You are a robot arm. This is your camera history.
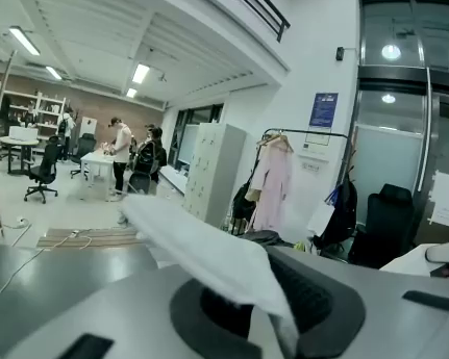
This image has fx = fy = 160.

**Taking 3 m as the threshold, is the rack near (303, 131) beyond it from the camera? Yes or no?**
No.

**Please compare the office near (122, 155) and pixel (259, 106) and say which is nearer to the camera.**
pixel (259, 106)

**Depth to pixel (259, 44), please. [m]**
1.61

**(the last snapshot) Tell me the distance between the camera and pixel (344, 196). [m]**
0.96

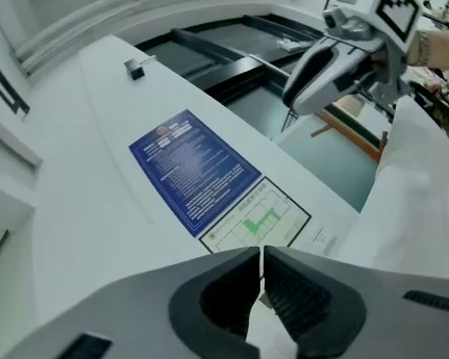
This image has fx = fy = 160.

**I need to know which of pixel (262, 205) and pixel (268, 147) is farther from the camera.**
pixel (268, 147)

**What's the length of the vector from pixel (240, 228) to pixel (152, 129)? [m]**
0.54

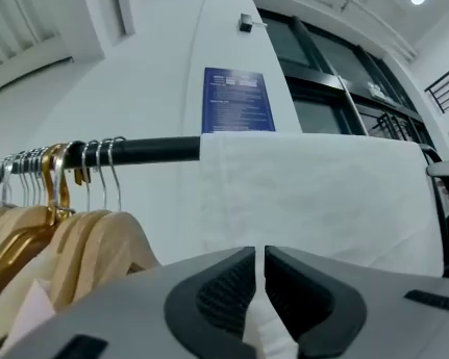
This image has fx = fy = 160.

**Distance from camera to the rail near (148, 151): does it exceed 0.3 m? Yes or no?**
No.

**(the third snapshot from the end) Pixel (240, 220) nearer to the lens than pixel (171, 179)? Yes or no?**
Yes.

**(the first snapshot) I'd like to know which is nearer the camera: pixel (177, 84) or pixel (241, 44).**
pixel (241, 44)

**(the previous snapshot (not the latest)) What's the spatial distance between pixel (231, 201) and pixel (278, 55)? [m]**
1.84

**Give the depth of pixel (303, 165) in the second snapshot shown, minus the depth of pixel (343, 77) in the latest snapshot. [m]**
-0.68

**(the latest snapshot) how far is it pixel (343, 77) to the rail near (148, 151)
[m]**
2.80

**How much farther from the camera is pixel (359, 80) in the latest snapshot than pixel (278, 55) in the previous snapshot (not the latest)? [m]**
0.32

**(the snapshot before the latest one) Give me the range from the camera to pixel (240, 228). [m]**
0.47

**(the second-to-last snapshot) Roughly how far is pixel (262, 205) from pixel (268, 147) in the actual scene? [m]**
0.24

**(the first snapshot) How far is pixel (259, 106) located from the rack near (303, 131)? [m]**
1.01

